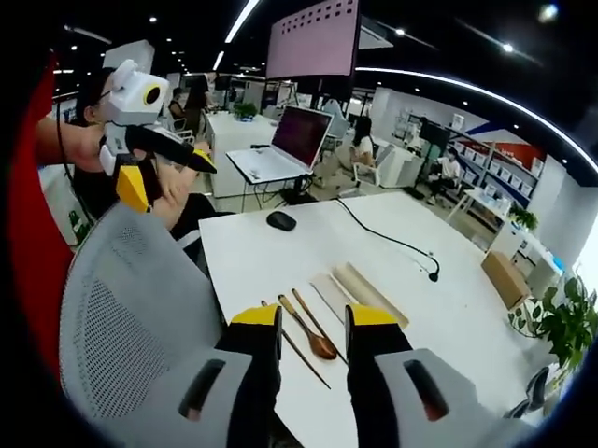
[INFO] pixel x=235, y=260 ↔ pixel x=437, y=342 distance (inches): 22.5
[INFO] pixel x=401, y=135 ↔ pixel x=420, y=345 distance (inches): 245.0
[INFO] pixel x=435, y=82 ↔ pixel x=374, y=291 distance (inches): 260.2
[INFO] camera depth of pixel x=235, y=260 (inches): 18.8
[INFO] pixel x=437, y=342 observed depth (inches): 13.7
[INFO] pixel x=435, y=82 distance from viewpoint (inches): 156.0
